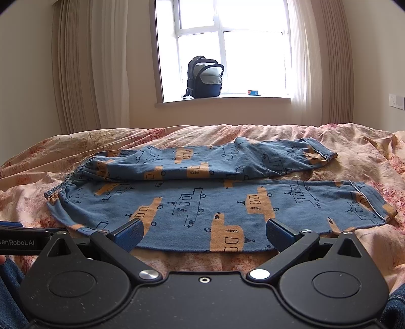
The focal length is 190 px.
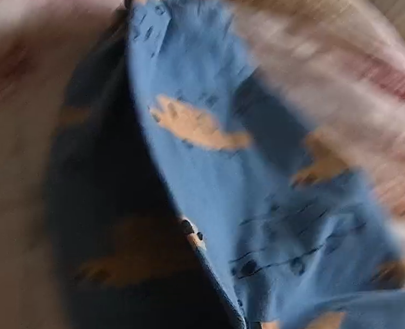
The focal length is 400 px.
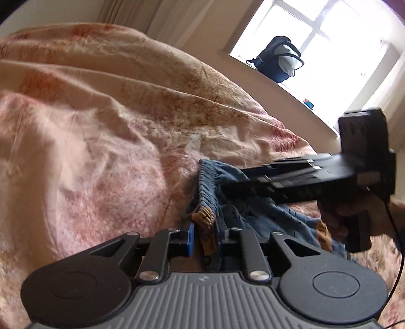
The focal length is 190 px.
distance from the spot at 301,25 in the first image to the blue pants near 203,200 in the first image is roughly 182.3 centimeters
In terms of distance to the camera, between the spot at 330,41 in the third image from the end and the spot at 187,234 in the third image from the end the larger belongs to the spot at 330,41 in the third image from the end.
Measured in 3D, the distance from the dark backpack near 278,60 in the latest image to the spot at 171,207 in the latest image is 163.5 centimeters.
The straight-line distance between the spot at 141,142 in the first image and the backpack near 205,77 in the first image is 140.2 centimeters.
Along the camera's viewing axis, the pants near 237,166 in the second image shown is 25.1 centimeters out.
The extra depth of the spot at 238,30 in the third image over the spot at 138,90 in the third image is 91.6 centimeters.
